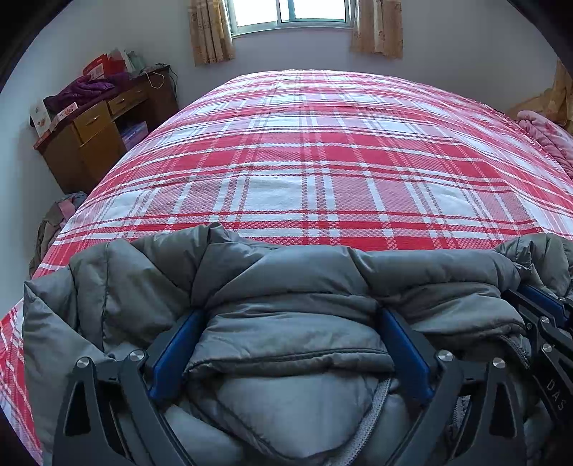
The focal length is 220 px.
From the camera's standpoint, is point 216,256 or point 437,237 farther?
point 437,237

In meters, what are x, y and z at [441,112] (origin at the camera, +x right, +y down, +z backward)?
(0.353, -0.312, -0.348)

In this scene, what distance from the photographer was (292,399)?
0.214 ft

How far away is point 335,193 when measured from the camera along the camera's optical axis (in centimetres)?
16.3

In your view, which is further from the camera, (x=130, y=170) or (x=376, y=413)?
(x=130, y=170)

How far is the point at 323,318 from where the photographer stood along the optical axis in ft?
0.284

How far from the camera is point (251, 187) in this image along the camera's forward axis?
17.3 cm

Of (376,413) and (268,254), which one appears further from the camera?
(268,254)

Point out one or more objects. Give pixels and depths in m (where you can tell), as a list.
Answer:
- window (290, 14)
- pink blanket (548, 140)
- grey puffer jacket (286, 280): 0.092 m
- wooden desk (100, 125)

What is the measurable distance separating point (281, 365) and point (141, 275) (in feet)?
0.270

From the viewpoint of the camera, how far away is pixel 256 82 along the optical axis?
1.852ft

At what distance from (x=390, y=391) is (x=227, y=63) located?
1.999 meters

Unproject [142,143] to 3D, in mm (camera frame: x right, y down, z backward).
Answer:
(-275, -195, -314)

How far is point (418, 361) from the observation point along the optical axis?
0.061m

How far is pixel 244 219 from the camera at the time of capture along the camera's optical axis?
0.490 feet

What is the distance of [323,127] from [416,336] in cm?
26.0

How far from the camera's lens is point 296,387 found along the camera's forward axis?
0.226 ft

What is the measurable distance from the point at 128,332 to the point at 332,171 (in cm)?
19.1
